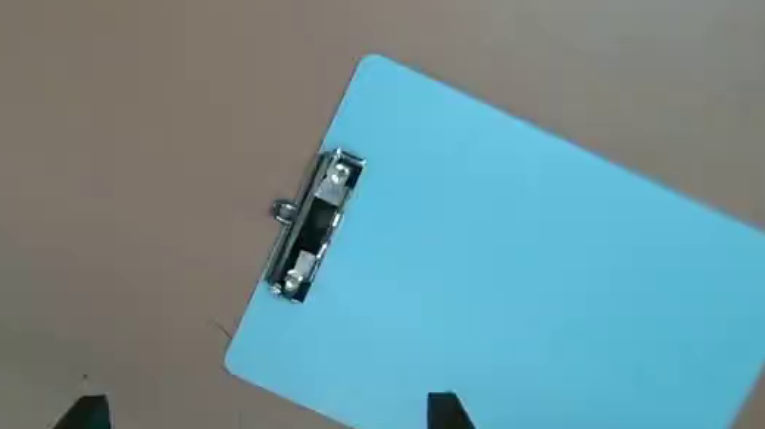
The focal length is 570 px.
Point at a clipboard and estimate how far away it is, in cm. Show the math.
Pixel: (524, 272)
Endpoints: (301, 212), (738, 413)
Apparent size = sqrt((738 - 301)^2 + (413 - 212)^2) = 481 px
Physical size ≈ 29.4 cm
Distance = focal length * physical size / apparent size = 570 * 29.4 / 481 = 34.8 cm
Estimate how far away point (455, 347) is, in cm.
35.3
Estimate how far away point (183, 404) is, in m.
0.366
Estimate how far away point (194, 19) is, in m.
0.342
